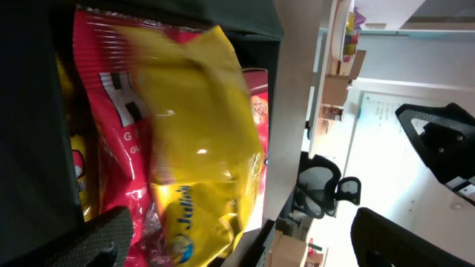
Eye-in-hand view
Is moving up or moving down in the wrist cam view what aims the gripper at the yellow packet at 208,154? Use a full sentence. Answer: For the fingers to point right at the yellow packet at 208,154, the wrist-cam view says move up.
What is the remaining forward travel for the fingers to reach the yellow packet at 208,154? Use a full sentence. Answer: The approach-axis offset between the TCP and the yellow packet at 208,154 is 2.7 cm.
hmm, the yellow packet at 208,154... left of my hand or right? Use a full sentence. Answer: Compared with the jaws, the yellow packet at 208,154 is off to the left.
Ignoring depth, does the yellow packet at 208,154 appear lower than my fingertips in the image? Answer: No.
